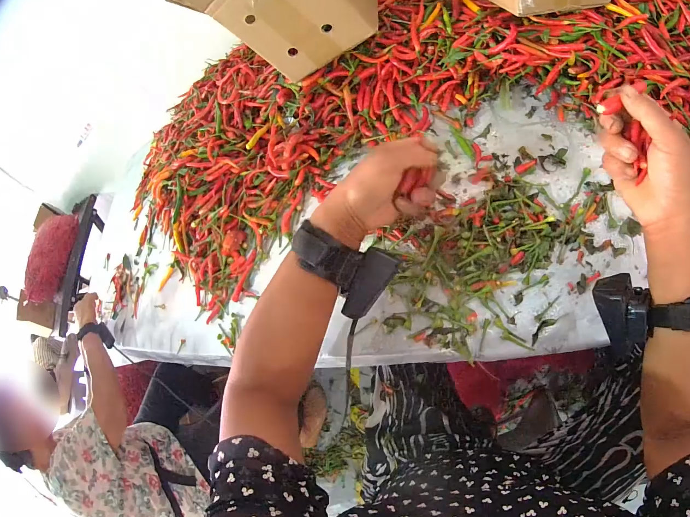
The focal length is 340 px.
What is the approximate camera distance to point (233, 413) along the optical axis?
0.842ft

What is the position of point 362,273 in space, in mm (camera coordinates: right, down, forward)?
(16, 13, 314)

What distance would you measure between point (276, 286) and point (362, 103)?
1.005ft

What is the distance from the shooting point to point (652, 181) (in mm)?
147

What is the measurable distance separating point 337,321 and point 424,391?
233 mm

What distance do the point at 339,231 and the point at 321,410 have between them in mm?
965

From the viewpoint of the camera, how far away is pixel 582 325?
0.25m

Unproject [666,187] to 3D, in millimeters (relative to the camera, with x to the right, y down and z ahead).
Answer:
(201, -50, 138)

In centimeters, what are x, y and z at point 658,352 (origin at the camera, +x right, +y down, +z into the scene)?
(24.2, 7.8, 17.1)

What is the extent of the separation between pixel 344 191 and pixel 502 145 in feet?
0.71

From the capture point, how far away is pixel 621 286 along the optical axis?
188mm

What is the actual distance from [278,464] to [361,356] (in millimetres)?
153

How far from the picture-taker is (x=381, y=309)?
14.00 inches

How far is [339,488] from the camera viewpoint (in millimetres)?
986

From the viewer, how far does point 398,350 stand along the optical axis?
0.33 meters

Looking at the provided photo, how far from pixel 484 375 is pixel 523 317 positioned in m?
0.61

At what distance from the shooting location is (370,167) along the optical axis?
0.903ft

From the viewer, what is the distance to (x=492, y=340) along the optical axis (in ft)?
0.96
